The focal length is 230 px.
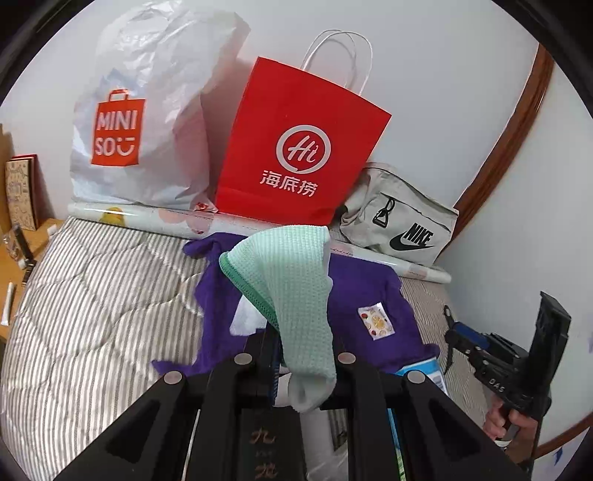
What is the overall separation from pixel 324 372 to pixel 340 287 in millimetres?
313

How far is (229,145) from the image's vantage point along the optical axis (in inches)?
11.96

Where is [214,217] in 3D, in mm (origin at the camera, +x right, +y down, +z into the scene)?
(-118, -60, 325)

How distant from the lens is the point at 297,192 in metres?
0.380

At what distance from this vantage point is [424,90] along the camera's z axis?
34.4cm

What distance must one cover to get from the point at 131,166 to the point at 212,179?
0.162m

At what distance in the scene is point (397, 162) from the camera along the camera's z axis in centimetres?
48.9

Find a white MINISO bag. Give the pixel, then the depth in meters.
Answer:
[148,111], 0.188 meters

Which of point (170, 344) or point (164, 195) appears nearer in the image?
point (170, 344)

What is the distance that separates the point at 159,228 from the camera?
28.9 centimetres

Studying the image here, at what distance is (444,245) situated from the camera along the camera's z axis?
49.9 cm

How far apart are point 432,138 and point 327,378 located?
610 millimetres

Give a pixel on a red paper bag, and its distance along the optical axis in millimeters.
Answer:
[297, 148], 320 millimeters

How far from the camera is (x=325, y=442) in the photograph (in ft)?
0.524

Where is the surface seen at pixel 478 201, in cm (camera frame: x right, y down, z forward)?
(61.1, -18.5, 55.0)

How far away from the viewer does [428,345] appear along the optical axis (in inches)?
12.24

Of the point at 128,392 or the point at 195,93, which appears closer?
the point at 128,392

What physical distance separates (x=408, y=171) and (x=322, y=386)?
0.597 metres

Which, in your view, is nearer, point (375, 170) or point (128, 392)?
point (128, 392)

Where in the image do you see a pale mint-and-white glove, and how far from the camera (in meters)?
(293, 296), 0.081 meters

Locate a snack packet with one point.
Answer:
(376, 320)
